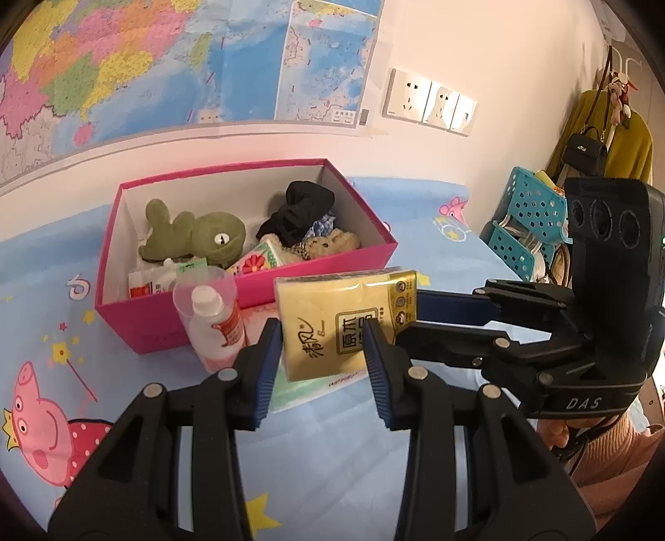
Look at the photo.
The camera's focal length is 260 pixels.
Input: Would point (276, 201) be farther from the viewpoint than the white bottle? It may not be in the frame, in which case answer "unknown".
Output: yes
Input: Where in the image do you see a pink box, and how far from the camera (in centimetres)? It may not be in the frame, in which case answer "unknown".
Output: (136, 333), 17.8 centimetres
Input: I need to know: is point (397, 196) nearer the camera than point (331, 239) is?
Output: no
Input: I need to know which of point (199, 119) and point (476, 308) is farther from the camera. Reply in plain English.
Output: Of the two, point (199, 119) and point (476, 308), the farther is point (199, 119).
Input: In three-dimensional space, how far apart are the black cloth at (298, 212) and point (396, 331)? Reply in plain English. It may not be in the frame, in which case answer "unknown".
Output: The black cloth at (298, 212) and point (396, 331) sit about 18.1 centimetres from each other.
